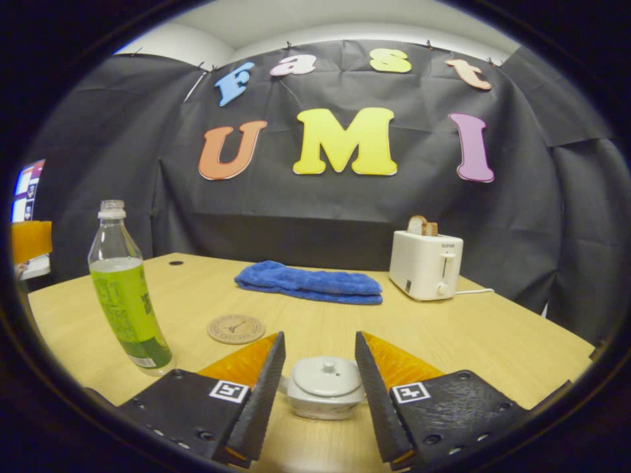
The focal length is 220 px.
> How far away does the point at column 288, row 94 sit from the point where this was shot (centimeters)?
72.2
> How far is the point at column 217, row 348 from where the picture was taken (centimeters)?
22.4
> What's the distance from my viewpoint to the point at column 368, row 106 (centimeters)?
63.9
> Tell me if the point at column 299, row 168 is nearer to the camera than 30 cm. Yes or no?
no
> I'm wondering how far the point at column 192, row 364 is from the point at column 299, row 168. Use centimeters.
70.3
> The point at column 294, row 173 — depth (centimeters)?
71.1
